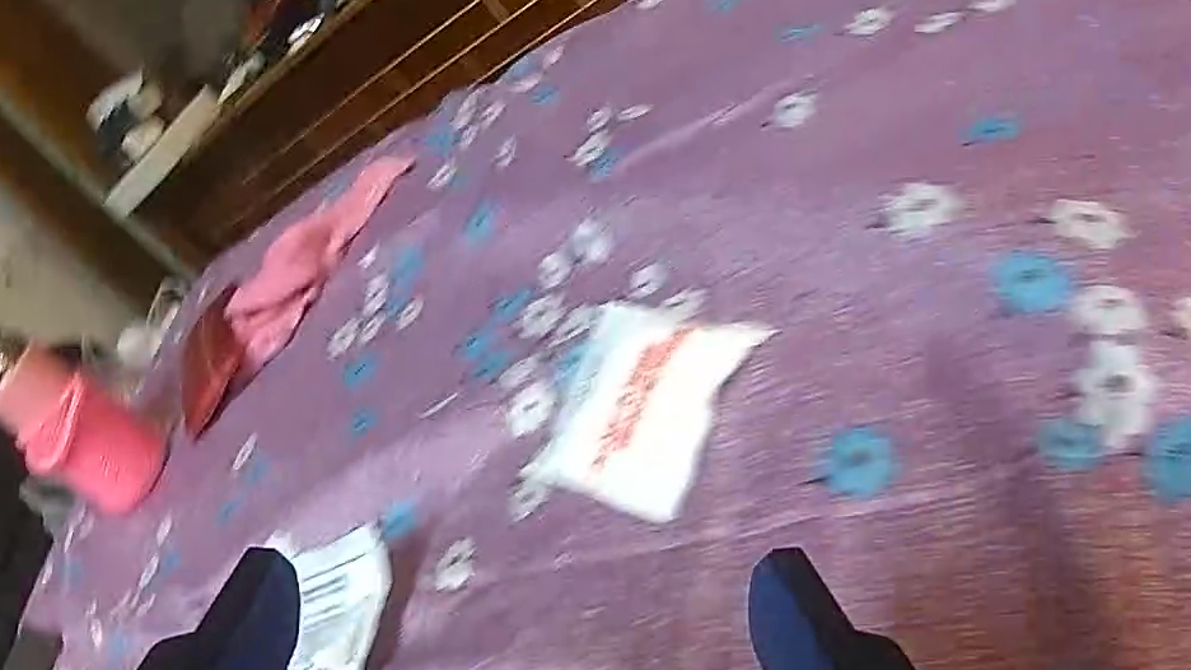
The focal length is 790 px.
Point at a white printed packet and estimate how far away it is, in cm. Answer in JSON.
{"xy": [630, 438], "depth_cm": 26.4}
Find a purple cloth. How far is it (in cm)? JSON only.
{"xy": [1083, 541], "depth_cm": 14.6}
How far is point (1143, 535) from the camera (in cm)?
13.5
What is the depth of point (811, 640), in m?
0.09
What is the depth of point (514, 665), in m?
0.24
